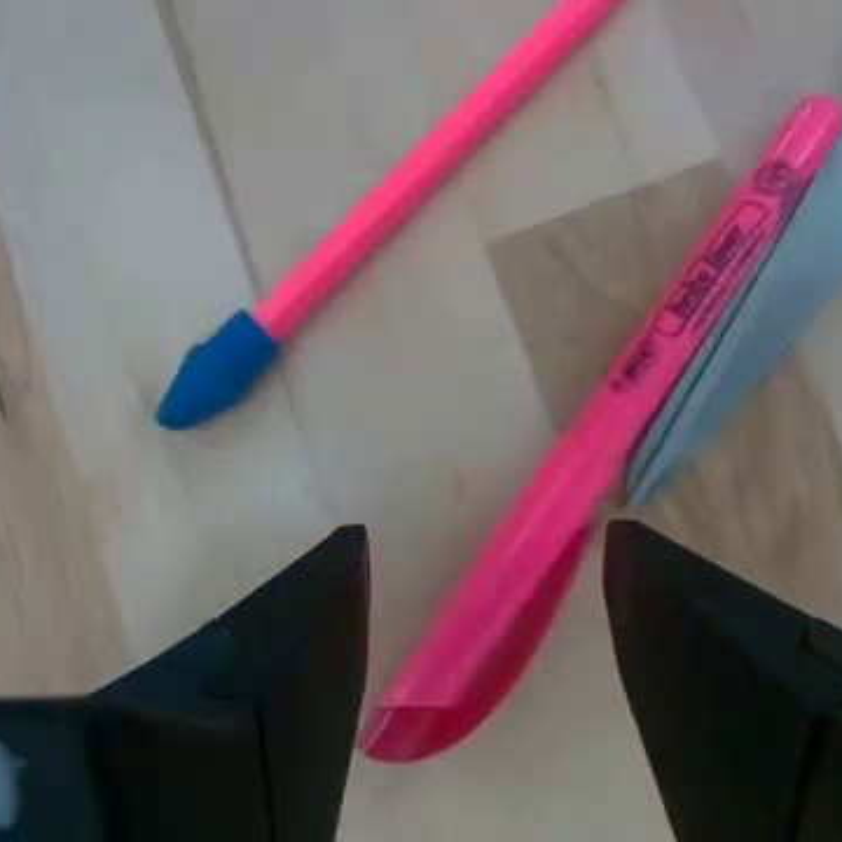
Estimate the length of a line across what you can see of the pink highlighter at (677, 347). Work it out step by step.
Real size ~ 13.8 cm
Edges: (402, 760), (840, 103)
Size in the image = sqrt((840 - 402)**2 + (760 - 103)**2) = 790 px
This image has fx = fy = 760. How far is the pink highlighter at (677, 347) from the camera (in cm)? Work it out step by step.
Distance from the camera = focal length * real size / size in the image = 760 * 13.8 / 790 = 13.3 cm
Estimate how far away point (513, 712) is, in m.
0.133
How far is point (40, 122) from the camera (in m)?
0.150
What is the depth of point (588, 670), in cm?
13.3
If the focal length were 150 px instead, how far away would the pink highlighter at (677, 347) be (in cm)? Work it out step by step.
Distance from the camera = focal length * real size / size in the image = 150 * 13.8 / 790 = 2.6 cm
